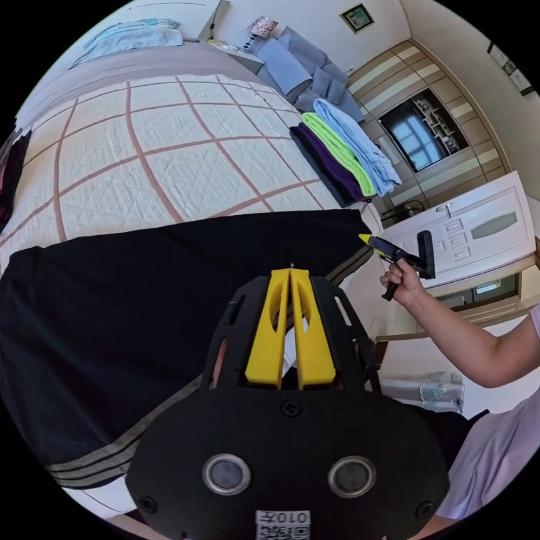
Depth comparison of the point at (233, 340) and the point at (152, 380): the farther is the point at (152, 380).
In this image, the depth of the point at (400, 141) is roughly 2.061 metres.
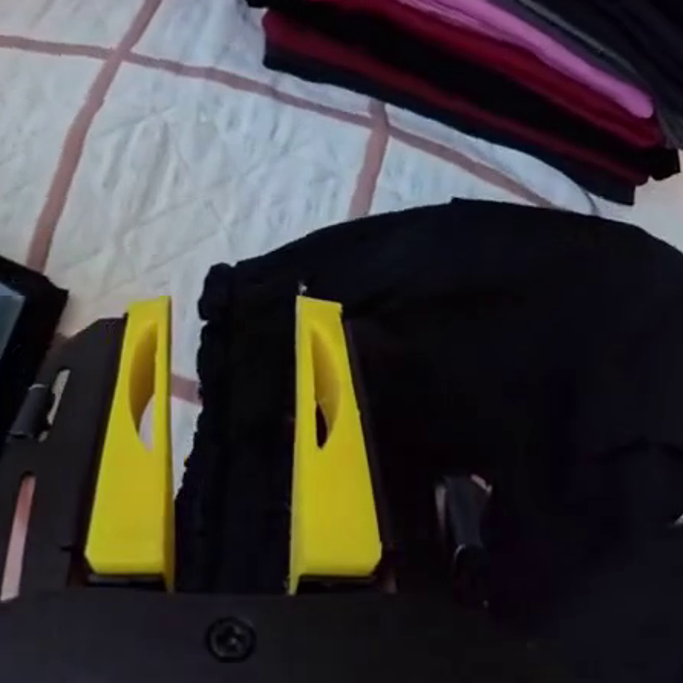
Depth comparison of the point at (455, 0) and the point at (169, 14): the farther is the point at (169, 14).
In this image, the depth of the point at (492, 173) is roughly 0.273 metres.
